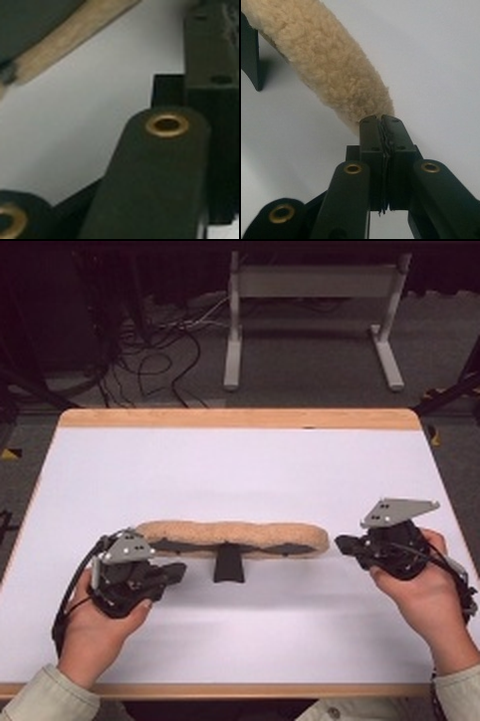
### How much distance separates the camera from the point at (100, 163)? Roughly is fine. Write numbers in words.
seven inches

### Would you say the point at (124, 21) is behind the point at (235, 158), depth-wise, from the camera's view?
yes

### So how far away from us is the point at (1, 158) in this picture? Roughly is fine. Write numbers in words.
seven inches

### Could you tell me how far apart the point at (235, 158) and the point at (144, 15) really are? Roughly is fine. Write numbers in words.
five inches

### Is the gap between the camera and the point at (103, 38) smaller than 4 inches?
no

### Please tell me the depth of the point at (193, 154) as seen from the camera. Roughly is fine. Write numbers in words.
three inches

